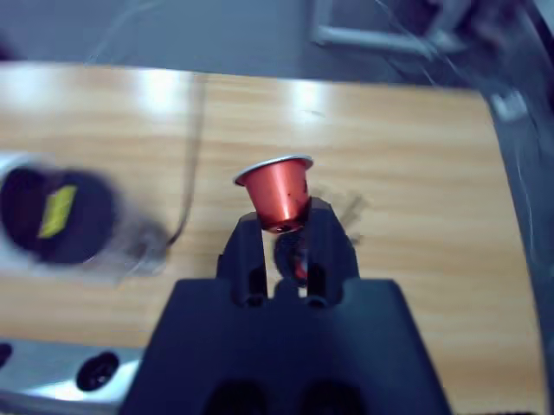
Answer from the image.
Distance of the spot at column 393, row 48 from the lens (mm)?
1549
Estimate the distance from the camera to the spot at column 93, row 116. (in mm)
460
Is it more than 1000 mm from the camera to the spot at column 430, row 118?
No.
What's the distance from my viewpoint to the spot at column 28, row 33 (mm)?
1465
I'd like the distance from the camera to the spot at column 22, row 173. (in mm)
217
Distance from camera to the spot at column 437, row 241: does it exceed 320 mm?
Yes.
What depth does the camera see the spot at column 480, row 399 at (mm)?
374
